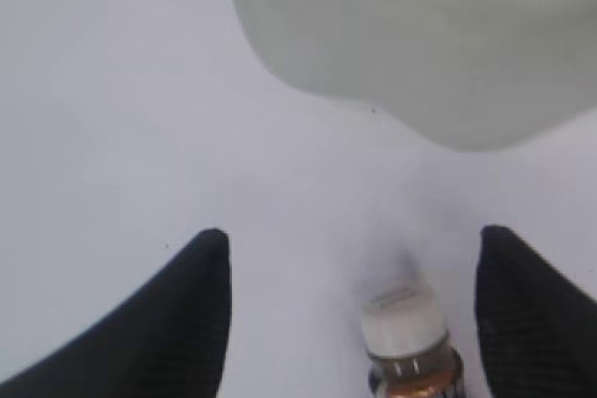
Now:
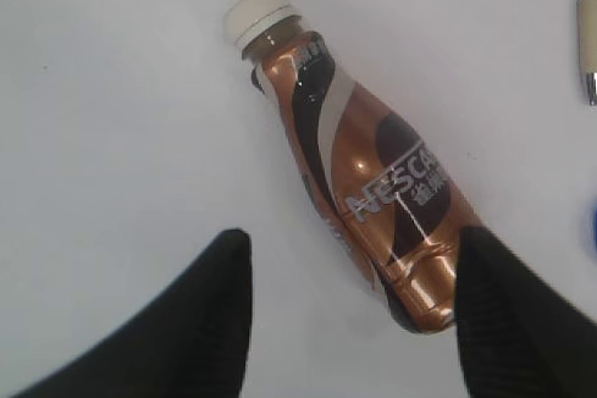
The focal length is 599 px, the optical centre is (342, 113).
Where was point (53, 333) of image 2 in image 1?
out of view
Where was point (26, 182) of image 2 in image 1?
hidden
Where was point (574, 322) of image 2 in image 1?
on the gripper
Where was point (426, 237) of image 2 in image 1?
out of view
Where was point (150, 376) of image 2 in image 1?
on the gripper
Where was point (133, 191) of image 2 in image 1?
out of view
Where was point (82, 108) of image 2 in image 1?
hidden
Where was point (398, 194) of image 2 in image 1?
out of view
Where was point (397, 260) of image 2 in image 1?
out of view
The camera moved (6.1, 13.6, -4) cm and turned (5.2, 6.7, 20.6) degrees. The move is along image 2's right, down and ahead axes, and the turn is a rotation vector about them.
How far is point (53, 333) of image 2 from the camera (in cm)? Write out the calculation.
Same point in image 1: out of view, so can't triangulate
Depth by eye ~ 29.4 cm
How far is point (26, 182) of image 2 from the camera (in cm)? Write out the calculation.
Same point in image 1: hidden, so can't triangulate
Depth by eye ~ 29.4 cm
